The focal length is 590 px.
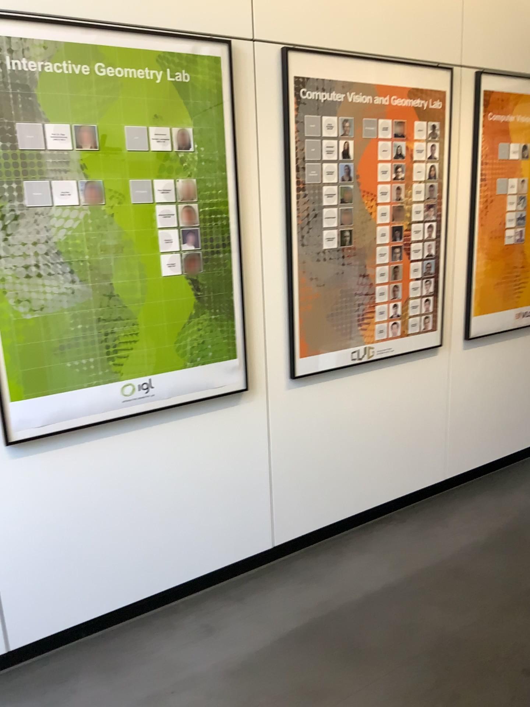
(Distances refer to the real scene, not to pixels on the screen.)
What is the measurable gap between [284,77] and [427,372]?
1.60 meters

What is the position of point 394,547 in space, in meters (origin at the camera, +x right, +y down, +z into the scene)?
(0.61, 0.93, 2.73)

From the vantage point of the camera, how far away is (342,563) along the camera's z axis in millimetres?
2617

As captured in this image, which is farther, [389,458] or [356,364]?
[389,458]

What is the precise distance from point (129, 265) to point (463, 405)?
6.77 ft

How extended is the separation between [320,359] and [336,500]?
0.74 m

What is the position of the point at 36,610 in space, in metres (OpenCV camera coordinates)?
(-0.82, 0.95, 2.11)

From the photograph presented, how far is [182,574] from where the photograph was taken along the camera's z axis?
243 cm

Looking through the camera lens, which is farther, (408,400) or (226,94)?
(408,400)

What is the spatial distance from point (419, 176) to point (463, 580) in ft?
5.85

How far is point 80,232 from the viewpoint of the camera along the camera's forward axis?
6.30 feet

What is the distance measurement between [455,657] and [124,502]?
51.7 inches

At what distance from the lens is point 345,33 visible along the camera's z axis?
237 centimetres

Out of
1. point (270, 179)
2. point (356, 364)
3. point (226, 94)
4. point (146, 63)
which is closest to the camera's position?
point (146, 63)

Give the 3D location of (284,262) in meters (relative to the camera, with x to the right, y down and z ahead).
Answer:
(0.08, -0.34, 2.41)

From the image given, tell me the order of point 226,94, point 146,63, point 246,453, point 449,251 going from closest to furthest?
point 146,63, point 226,94, point 246,453, point 449,251

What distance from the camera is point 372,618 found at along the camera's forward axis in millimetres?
2271

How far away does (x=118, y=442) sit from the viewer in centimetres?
216

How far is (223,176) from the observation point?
219 cm

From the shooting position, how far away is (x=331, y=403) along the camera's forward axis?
2.70 m

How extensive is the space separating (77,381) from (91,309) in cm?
25

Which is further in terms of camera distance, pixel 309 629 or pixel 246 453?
pixel 246 453

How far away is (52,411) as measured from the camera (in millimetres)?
1984
